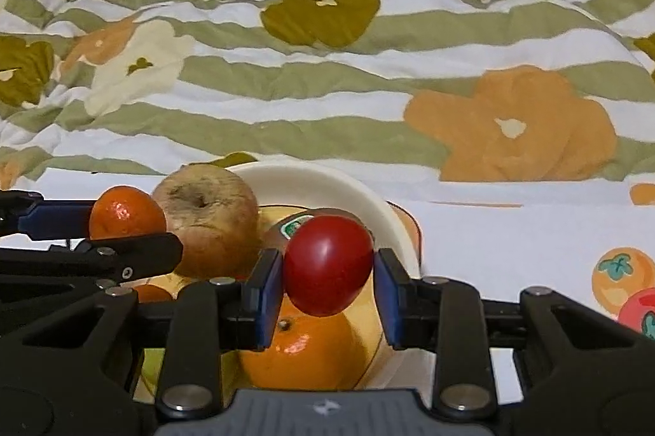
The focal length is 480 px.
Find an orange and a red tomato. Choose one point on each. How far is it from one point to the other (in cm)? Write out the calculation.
Orange: pixel (304, 351), depth ≈ 20.7 cm
Red tomato: pixel (330, 265), depth ≈ 14.1 cm
Difference in the image plane ≈ 6.0 cm
Depth difference = 20.7 − 14.1 = 6.6 cm
Distance = √(difference in the image plane² + depth difference²) = √(6.0² + 6.6²) = 8.9 cm
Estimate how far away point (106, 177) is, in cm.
42.1
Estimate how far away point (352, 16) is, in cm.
82.7
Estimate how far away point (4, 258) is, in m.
0.125
